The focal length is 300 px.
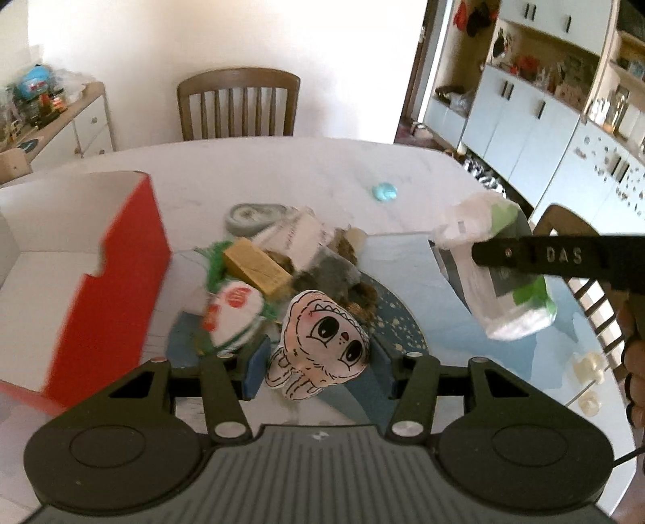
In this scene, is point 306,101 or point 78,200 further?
point 306,101

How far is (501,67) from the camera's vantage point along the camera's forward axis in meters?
1.636

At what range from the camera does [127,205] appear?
191 mm

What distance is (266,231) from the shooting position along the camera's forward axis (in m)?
0.305

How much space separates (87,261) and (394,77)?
1.262 m

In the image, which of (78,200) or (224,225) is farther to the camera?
(224,225)

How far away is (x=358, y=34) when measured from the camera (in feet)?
2.836

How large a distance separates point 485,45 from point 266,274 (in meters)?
2.698

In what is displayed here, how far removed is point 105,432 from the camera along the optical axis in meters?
0.048

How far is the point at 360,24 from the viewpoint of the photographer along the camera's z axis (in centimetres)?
83.2

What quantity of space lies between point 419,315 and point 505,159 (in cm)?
207.2

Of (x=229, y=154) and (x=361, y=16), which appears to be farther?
(x=361, y=16)

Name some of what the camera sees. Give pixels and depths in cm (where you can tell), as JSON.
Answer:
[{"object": "wood block", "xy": [258, 268], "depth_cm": 25.5}, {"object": "white pouch", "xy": [232, 319]}, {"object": "doll", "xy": [323, 347], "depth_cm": 12.4}, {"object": "table", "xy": [323, 169], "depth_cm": 43.8}, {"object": "blue disc", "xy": [385, 192], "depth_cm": 41.0}, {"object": "red box", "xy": [121, 282], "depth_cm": 18.7}]

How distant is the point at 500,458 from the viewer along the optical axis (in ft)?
0.143

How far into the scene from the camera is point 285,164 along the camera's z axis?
438 mm

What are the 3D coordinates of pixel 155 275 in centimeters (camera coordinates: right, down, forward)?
(-15.1, 0.6, 24.9)

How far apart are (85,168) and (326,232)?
1.474ft

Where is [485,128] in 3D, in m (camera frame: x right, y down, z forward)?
(1.240, -1.041, 1.821)
